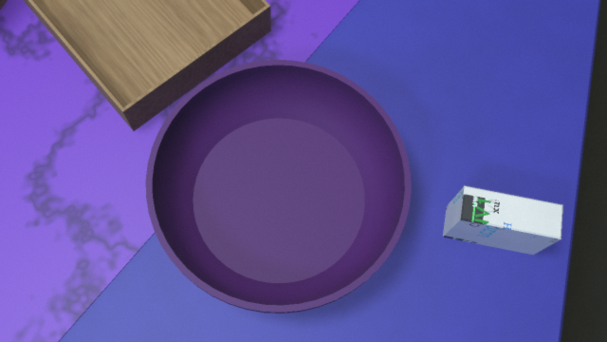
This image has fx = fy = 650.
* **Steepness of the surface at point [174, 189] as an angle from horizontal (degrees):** 54
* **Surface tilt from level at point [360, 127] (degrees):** 59
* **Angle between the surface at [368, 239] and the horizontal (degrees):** 48
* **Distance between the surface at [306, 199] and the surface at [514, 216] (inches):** 5
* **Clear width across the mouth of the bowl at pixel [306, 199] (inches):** 5
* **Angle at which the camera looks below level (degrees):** 71
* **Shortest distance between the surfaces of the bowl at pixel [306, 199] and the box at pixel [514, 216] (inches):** 1
